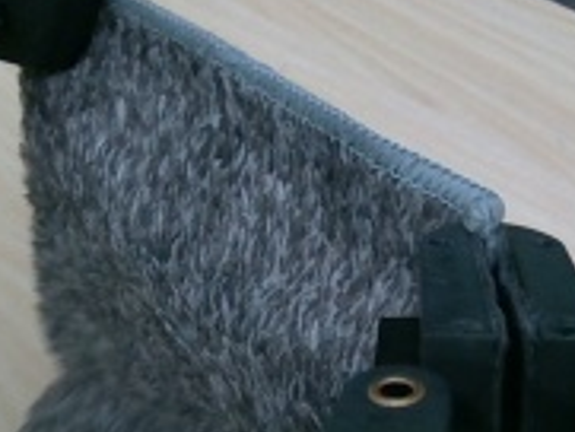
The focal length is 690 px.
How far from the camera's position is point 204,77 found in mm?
151

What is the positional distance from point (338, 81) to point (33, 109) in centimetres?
20.4

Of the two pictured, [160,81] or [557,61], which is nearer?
[160,81]

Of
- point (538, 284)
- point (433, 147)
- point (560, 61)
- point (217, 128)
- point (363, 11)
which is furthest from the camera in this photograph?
point (363, 11)

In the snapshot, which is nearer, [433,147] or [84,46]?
[84,46]

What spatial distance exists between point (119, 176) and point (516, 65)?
0.834ft

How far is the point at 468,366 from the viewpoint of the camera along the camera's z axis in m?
0.073

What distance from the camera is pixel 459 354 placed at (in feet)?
0.240

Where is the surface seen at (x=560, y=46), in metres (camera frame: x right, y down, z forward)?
(0.149, -0.094, 0.359)

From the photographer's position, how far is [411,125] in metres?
0.335

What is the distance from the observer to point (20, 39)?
0.161 meters

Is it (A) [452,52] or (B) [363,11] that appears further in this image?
(B) [363,11]

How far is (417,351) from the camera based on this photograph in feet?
0.264

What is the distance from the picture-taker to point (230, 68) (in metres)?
0.147

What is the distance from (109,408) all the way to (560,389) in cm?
20.9

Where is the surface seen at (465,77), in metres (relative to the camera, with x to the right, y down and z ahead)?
(0.093, -0.073, 0.353)

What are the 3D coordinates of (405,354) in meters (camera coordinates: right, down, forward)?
(0.014, 0.017, 0.081)

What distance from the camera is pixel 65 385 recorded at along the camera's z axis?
27.1 centimetres

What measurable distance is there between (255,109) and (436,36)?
0.855ft

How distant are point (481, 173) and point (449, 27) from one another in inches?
4.39

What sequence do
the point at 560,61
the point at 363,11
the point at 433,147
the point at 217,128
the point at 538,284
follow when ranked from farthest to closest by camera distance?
the point at 363,11, the point at 560,61, the point at 433,147, the point at 217,128, the point at 538,284

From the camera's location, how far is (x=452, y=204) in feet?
0.331

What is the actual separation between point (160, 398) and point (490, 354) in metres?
0.191
